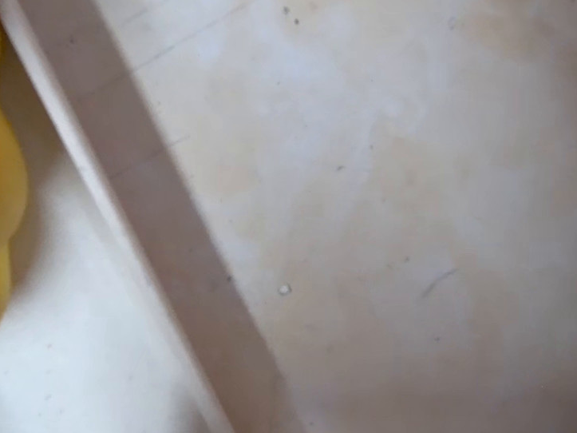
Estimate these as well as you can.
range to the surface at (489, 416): 13cm
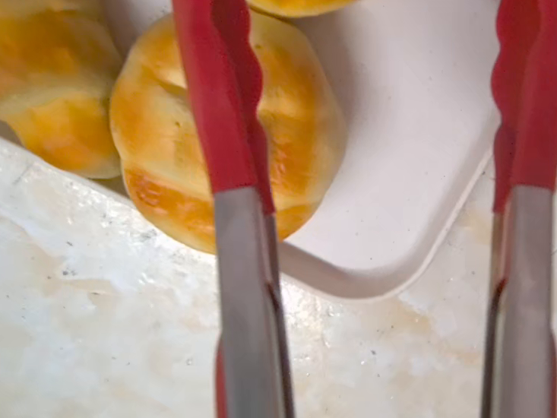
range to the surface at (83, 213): 23cm
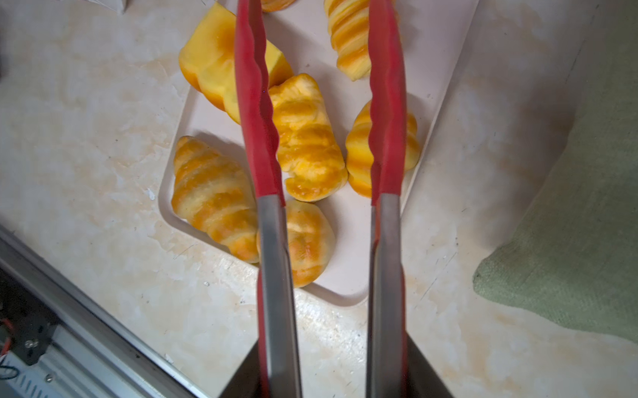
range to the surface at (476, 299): 24cm
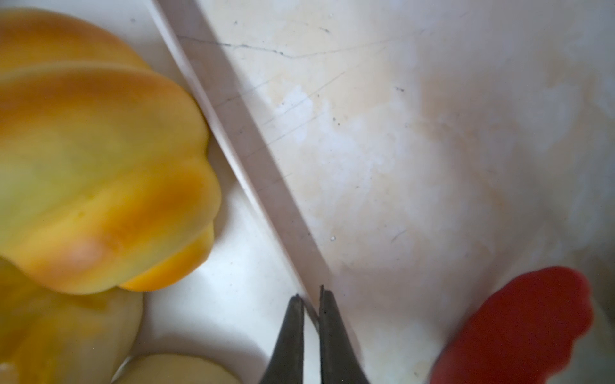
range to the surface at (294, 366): 6cm
